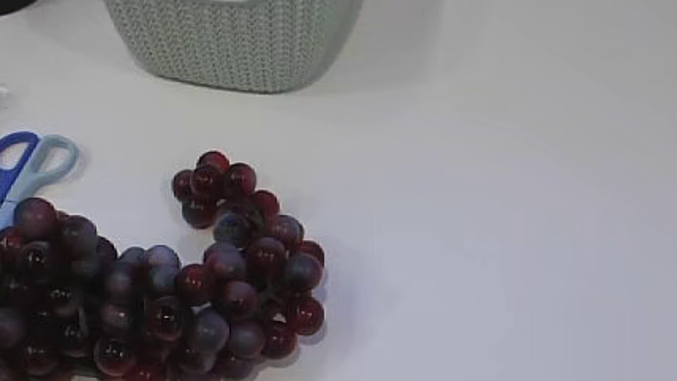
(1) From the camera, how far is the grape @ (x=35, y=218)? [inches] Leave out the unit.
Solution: 13.1
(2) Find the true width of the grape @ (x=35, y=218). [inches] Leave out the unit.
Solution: 0.7
